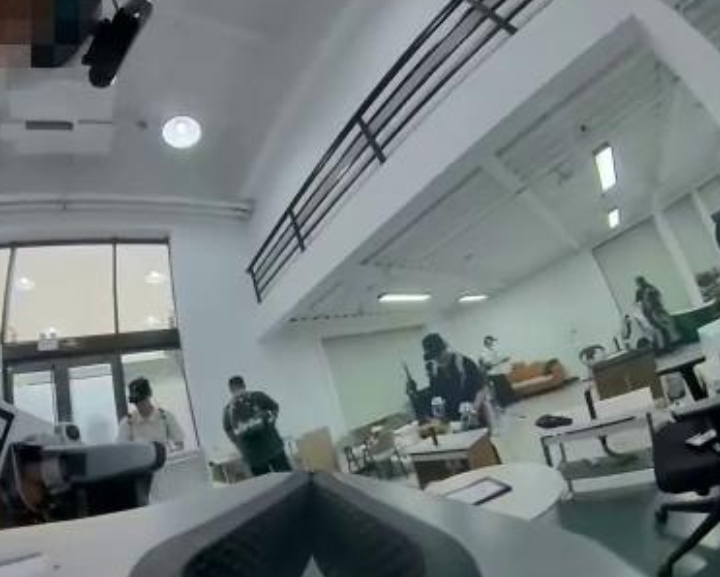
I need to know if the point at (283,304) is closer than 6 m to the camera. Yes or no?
yes
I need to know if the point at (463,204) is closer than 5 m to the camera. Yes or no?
yes
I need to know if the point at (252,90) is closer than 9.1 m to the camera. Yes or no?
yes
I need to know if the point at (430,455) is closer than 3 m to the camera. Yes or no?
yes
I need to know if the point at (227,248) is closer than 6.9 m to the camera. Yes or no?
yes
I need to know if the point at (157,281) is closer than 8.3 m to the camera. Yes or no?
yes
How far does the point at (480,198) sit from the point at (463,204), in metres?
I get 0.21 m.
